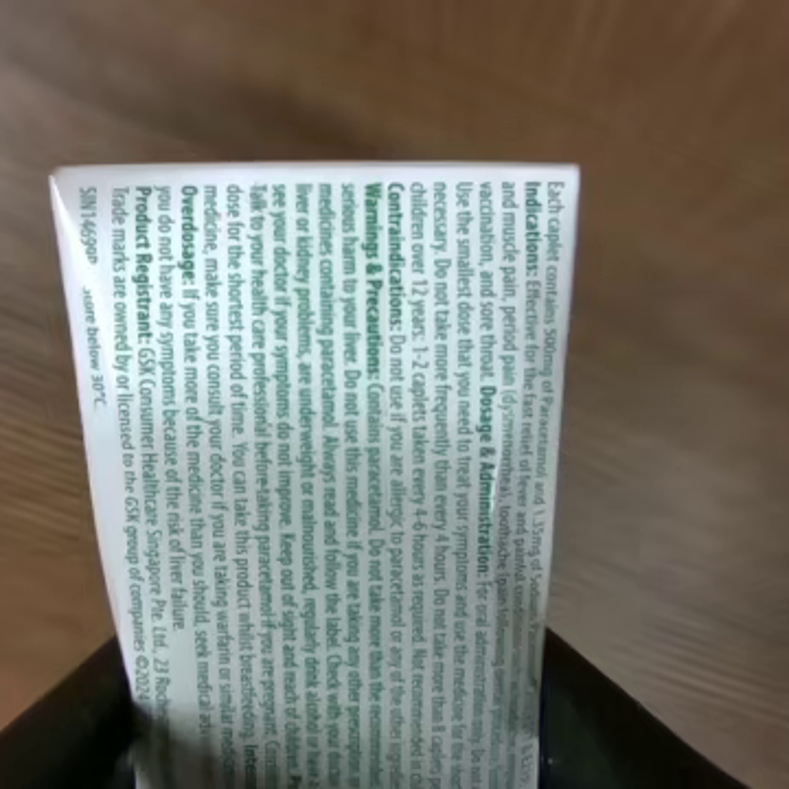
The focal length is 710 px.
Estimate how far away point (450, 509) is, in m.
0.07
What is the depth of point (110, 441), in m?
0.07
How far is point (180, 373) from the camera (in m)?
0.07
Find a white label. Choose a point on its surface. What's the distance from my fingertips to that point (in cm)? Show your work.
Where the fingertips would meet: at (351, 653), depth ≈ 9.5 cm
White label: at (318, 305), depth ≈ 6.9 cm
Ahead = object depth - fingertip depth = 6.9 - 9.5 = -2.6 cm
Right of the fingertips ≈ -0.3 cm
Down from the fingertips ≈ -4.3 cm
Distance = sqrt(ahead^2 + right^2 + down^2) = sqrt((-2.6)^2 + (-0.3)^2 + (-4.3)^2) = 5.0 cm
